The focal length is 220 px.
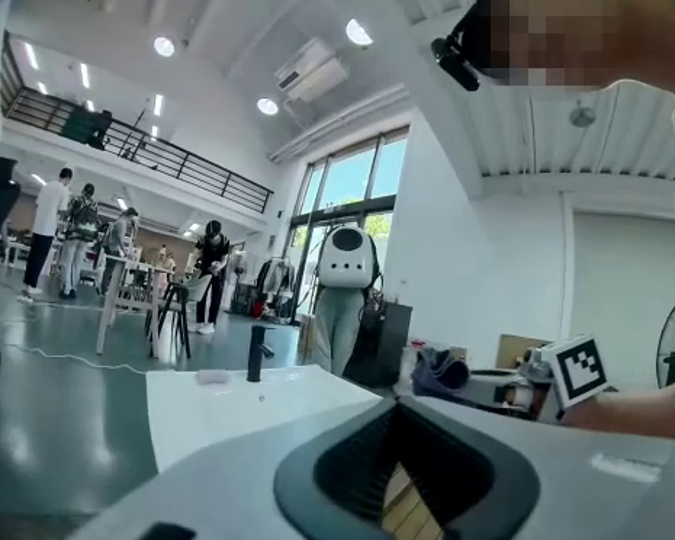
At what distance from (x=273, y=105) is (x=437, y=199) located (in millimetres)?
4863

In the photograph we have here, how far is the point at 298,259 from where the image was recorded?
556.3cm

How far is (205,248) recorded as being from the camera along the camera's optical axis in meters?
2.731

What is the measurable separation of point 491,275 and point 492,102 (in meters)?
1.784

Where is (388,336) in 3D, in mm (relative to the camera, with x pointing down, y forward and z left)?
(650, 2032, -486)

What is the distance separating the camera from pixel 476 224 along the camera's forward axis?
2360 millimetres

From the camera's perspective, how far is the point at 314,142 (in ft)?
19.294

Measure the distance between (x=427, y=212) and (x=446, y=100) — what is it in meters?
1.671

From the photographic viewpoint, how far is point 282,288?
5.100 m

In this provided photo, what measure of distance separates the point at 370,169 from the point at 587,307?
440.1cm

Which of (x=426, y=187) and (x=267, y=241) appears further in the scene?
(x=267, y=241)

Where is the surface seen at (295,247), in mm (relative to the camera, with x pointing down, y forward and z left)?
(-592, 5848, 1105)

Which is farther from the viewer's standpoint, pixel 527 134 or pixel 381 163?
pixel 381 163

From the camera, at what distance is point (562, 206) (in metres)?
1.625

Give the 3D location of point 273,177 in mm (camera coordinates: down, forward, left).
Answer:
(-3003, 7087, 2141)

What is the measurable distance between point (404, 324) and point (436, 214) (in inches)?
65.09

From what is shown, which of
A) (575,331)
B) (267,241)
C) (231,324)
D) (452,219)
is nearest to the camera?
(575,331)

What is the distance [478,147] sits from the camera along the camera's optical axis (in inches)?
75.60

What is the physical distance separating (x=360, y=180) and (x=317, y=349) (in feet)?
13.539

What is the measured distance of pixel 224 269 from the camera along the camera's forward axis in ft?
9.904

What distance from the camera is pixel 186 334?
72.89 inches

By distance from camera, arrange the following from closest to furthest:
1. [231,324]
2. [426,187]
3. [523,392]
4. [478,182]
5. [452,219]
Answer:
[523,392]
[478,182]
[452,219]
[426,187]
[231,324]
